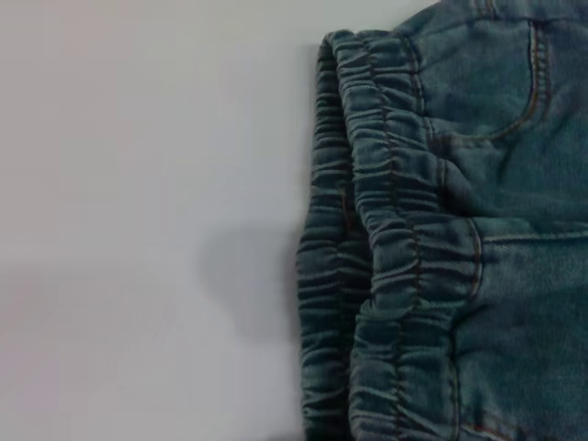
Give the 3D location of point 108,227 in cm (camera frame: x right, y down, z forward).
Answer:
(-8.1, 0.2, 25.4)

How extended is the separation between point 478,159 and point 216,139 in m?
0.13

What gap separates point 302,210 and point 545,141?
13.3 centimetres

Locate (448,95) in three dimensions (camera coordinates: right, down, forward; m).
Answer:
(0.082, -0.065, 0.288)

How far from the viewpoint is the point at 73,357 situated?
229 mm

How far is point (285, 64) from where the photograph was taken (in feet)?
0.98

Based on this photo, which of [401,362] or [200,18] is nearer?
[401,362]

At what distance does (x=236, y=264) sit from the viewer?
0.822 feet

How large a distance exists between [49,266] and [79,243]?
0.02 m

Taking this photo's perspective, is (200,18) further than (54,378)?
Yes

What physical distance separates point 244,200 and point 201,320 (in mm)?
60

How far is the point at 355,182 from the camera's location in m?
0.25

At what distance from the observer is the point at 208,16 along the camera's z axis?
310 millimetres

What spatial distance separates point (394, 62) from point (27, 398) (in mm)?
227

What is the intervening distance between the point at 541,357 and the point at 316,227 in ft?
0.36

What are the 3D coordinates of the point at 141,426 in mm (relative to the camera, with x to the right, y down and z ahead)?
(-57, 80, 220)

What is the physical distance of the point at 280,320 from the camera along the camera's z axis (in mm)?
241

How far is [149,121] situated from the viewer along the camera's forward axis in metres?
0.28

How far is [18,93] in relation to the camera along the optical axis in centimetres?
28.0

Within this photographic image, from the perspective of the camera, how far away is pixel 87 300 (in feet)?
0.79
